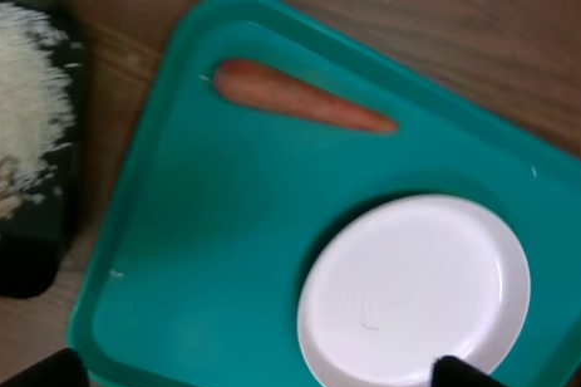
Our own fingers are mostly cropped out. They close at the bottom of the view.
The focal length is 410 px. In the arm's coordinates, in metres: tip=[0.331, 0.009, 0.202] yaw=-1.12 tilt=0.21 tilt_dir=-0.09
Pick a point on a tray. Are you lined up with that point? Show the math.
Tray: at (246, 181)
Where the gripper would land: (228, 194)
Offset right in the image ~ 0.013 m
Offset up in the image ~ 0.009 m
Image right, in the arm's axes = (cos(yaw), sin(yaw)) = (cos(-1.12), sin(-1.12)) = (0.436, -0.900)
Image up, in the arm's axes = (-sin(yaw), cos(yaw)) = (0.900, 0.436)
Move = offset right * image right + offset up * image up = 0.013 * (0.436, -0.900) + 0.009 * (0.900, 0.436) = (0.014, -0.008) m
Goal = tip + move = (0.331, 0.009) + (0.014, -0.008) = (0.345, 0.001) m
Distance to move = sqrt(0.014**2 + (-0.008)**2) = 0.016 m
Lined up (within 0.02 m)? 0.016 < 0.02, so yes
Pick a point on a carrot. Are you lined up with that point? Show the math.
Carrot: at (254, 86)
Where the gripper would land: (228, 194)
Offset right in the image ~ 0.016 m
Offset up in the image ~ 0.074 m
Image right, in the arm's axes = (cos(yaw), sin(yaw)) = (cos(-1.12), sin(-1.12)) = (0.436, -0.900)
Image up, in the arm's axes = (-sin(yaw), cos(yaw)) = (0.900, 0.436)
Move = offset right * image right + offset up * image up = 0.016 * (0.436, -0.900) + 0.074 * (0.900, 0.436) = (0.074, 0.018) m
Goal = tip + move = (0.331, 0.009) + (0.074, 0.018) = (0.405, 0.027) m
Distance to move = sqrt(0.074**2 + 0.018**2) = 0.076 m
Lined up (within 0.02 m)? 0.076 >= 0.02, so no
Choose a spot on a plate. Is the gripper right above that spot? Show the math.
Plate: at (418, 287)
Where the gripper would land: (228, 194)
Offset right in the image ~ 0.153 m
Offset up in the image ~ -0.076 m
Image right, in the arm's axes = (cos(yaw), sin(yaw)) = (cos(-1.12), sin(-1.12)) = (0.436, -0.900)
Image up, in the arm's axes = (-sin(yaw), cos(yaw)) = (0.900, 0.436)
Move = offset right * image right + offset up * image up = 0.153 * (0.436, -0.900) + (-0.076) * (0.900, 0.436) = (-0.002, -0.171) m
Goal = tip + move = (0.331, 0.009) + (-0.002, -0.171) = (0.329, -0.162) m
Distance to move = sqrt((-0.002)**2 + (-0.171)**2) = 0.171 m
Lined up (within 0.02 m)? 0.171 >= 0.02, so no
